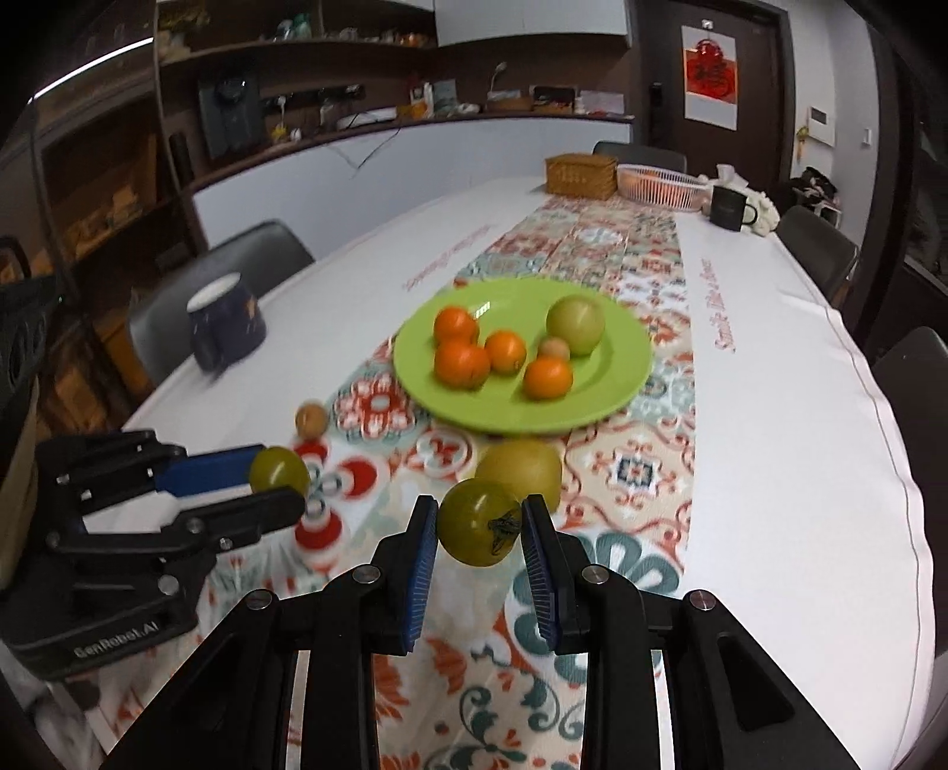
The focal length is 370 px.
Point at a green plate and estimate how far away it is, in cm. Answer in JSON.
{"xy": [607, 378], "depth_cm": 27.0}
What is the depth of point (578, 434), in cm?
25.0
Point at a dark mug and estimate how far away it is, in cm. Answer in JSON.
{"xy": [229, 327], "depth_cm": 33.5}
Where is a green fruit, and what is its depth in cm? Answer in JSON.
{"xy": [479, 517], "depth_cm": 10.7}
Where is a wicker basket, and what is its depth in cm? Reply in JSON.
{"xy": [577, 175], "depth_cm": 72.7}
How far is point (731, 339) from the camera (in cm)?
32.0
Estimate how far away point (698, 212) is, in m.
0.712
